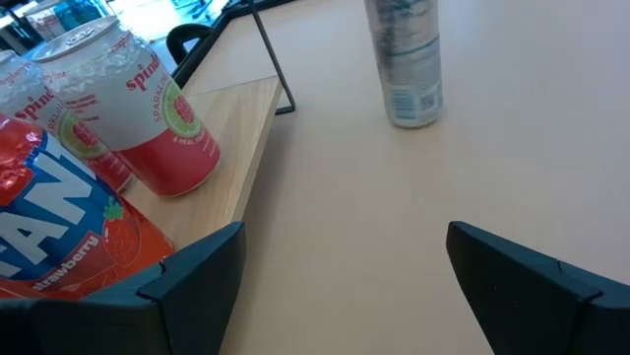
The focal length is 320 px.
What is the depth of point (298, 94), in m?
0.419
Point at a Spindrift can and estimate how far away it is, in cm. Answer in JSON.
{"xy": [404, 19], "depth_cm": 23.7}
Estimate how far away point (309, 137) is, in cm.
34.8
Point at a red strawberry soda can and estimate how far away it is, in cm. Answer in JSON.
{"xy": [80, 241], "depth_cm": 15.0}
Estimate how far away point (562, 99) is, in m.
0.276
